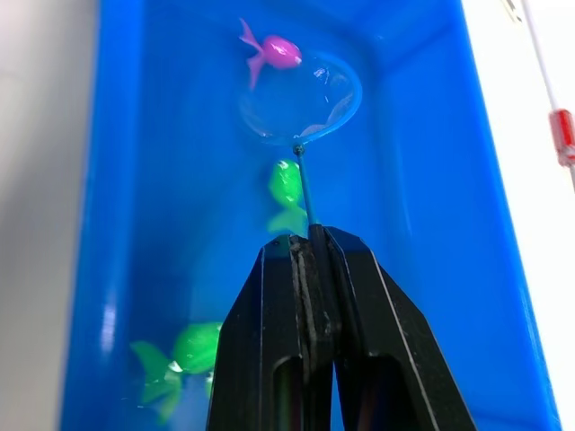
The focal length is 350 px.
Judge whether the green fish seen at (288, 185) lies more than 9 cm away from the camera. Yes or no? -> yes
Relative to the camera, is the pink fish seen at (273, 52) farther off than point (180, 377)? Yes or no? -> yes
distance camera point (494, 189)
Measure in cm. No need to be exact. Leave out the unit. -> 17
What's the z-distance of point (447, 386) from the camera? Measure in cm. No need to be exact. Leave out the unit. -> 6
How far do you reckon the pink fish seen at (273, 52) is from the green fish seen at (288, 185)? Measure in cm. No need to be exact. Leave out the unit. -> 7
